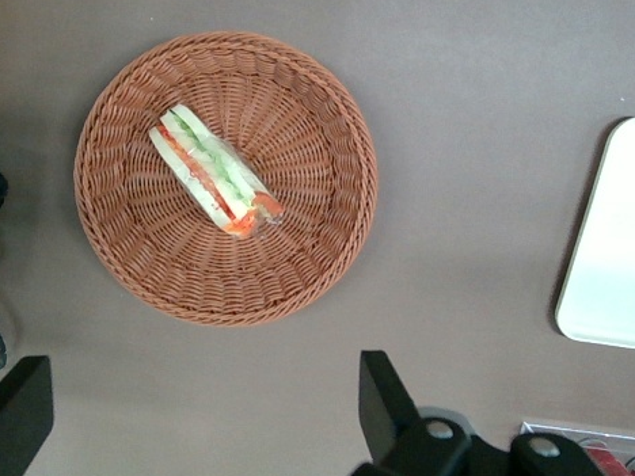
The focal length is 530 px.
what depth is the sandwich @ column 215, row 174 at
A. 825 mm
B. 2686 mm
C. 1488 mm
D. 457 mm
D
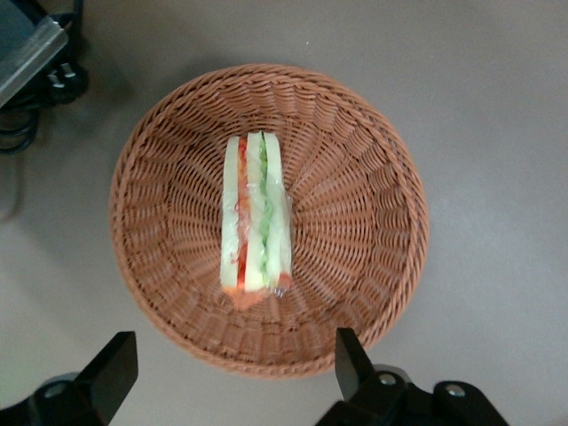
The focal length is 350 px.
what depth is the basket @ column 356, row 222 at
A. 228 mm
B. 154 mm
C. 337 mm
C
